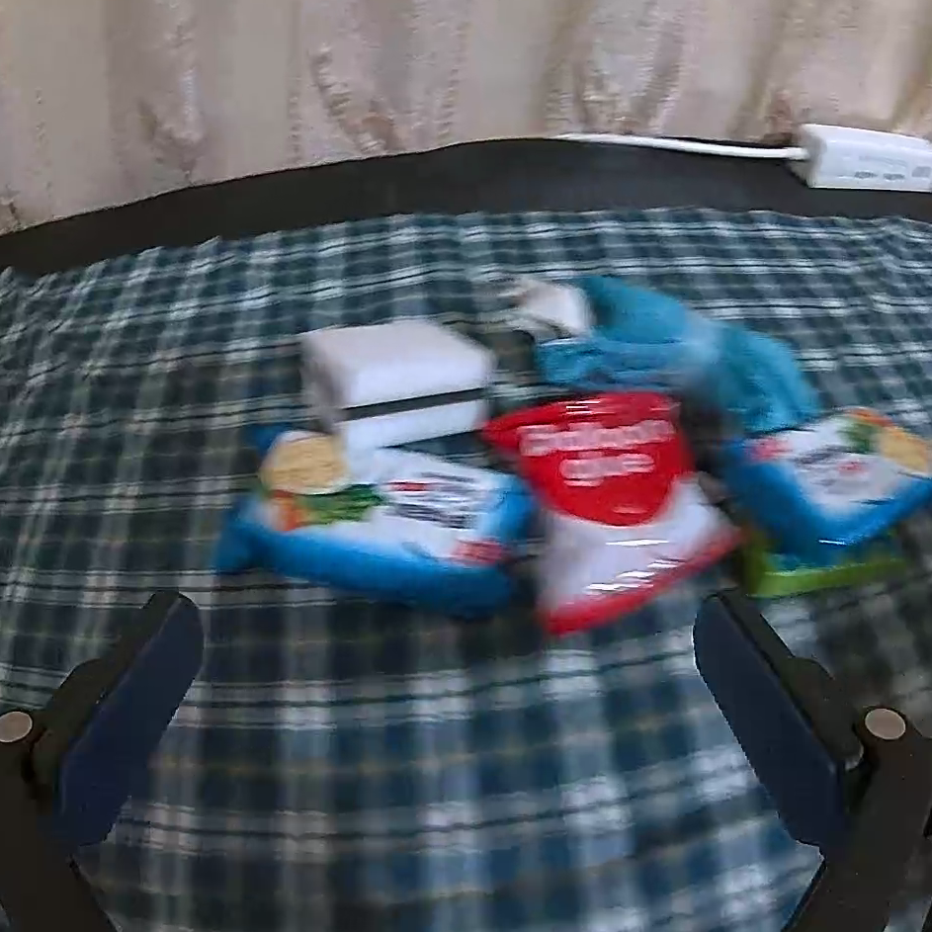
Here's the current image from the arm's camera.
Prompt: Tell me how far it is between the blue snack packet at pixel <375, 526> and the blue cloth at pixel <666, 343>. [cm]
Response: Close to 11.6 centimetres.

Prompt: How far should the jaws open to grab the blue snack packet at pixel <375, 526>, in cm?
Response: roughly 4.7 centimetres

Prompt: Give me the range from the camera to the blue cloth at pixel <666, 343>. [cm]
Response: Roughly 20.1 centimetres from the viewpoint.

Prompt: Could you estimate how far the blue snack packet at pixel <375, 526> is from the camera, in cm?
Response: 17.2 centimetres, roughly.

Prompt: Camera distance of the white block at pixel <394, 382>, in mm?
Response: 187 millimetres from the camera.

